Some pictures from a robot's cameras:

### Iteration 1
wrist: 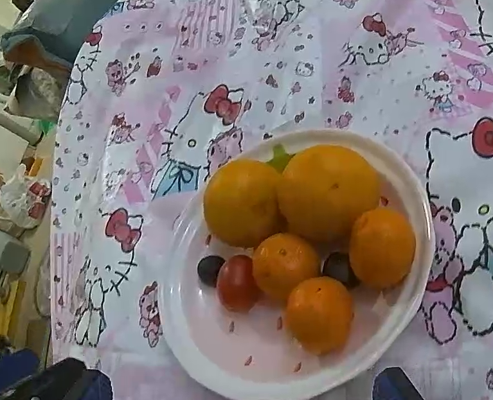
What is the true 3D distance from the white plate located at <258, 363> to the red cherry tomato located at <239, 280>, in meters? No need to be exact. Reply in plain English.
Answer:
Roughly 0.06 metres in a straight line.
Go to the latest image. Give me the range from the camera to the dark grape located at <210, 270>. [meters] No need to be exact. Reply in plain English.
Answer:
It's roughly 0.29 metres from the lens.

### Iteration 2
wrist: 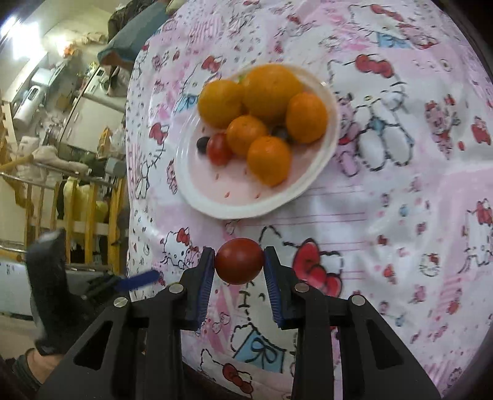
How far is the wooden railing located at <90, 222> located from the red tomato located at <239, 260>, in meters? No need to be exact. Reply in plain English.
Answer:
Around 1.64 metres.
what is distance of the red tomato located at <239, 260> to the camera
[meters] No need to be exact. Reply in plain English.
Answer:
Close to 0.11 metres.
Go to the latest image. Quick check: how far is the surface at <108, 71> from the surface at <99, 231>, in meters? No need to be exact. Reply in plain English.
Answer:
About 1.21 metres, straight-line.
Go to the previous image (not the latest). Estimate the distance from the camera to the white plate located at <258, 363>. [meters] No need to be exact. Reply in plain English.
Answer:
Approximately 0.24 metres.

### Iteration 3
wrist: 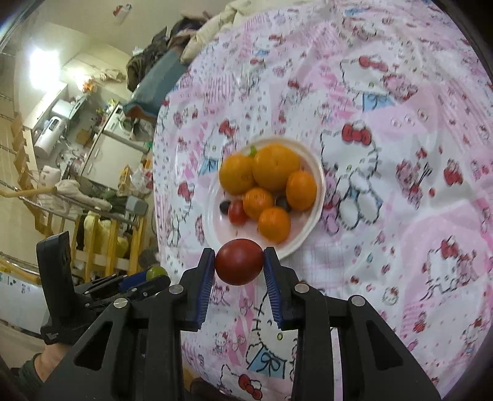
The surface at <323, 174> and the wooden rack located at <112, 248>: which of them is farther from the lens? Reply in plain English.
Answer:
The wooden rack located at <112, 248>, it's more distant.
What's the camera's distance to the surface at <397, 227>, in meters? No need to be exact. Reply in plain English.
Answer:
Close to 0.14 metres.
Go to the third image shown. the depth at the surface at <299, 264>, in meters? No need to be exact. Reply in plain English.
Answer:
The camera is 0.21 metres from the surface at <299, 264>.
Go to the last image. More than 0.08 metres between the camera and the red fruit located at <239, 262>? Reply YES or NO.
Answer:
YES.

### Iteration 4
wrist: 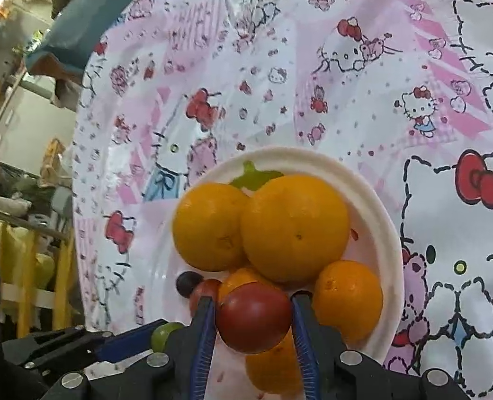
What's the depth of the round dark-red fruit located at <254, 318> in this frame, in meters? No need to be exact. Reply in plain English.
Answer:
Around 0.11 metres.
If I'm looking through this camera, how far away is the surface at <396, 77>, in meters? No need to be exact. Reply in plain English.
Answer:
That's 0.18 metres.
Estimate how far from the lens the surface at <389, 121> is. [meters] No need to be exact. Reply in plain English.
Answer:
Close to 0.17 metres.
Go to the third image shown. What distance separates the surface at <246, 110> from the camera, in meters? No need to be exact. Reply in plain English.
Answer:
That's 0.34 metres.
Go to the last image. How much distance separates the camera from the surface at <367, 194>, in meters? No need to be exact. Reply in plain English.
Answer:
Somewhere near 0.16 metres.
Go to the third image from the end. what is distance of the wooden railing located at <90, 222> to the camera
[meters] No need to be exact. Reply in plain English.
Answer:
Approximately 1.20 metres.
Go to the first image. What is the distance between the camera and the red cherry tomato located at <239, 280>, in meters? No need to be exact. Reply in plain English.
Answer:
I'd say 0.26 metres.
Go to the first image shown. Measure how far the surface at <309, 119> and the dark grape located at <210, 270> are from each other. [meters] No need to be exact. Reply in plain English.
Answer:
That's roughly 0.14 metres.
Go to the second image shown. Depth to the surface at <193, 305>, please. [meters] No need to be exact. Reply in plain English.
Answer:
Looks like 0.07 metres.
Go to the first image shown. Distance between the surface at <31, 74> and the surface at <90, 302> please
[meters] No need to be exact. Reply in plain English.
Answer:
About 0.67 metres apart.
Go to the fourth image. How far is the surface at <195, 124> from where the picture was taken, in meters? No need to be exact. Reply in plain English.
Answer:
Maybe 0.29 metres.
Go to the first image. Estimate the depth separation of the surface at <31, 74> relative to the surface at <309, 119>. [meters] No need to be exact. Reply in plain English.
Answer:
The gap is 0.46 metres.
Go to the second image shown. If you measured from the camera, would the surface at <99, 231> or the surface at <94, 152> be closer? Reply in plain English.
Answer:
I'd say the surface at <99, 231>.
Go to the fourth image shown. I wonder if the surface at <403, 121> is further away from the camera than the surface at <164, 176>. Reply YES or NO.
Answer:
NO.
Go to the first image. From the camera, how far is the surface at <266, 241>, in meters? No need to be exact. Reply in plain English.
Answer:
The surface at <266, 241> sits about 0.25 metres away.
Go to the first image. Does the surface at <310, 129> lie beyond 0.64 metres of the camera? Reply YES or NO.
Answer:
NO.
